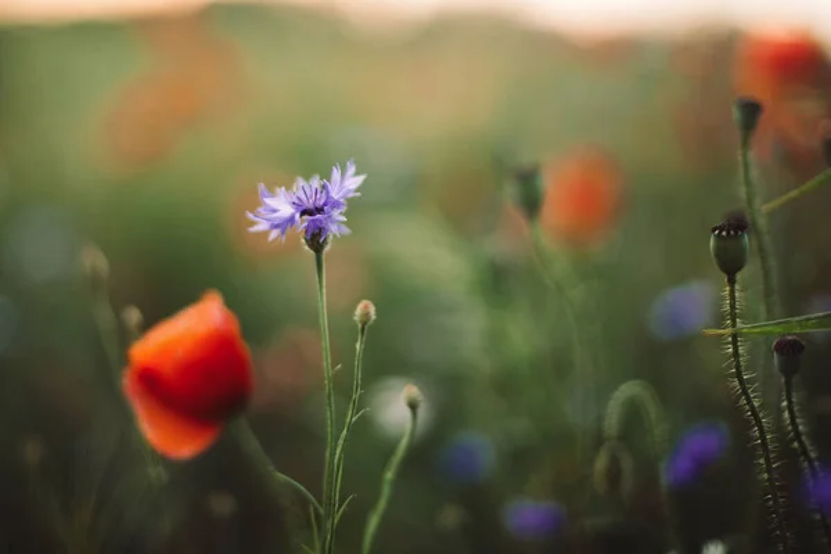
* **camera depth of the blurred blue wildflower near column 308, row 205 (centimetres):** 45.2
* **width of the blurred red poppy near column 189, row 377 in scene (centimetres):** 4.4
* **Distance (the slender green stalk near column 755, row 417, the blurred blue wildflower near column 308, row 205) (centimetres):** 14.8
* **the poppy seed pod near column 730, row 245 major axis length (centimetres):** 1.7
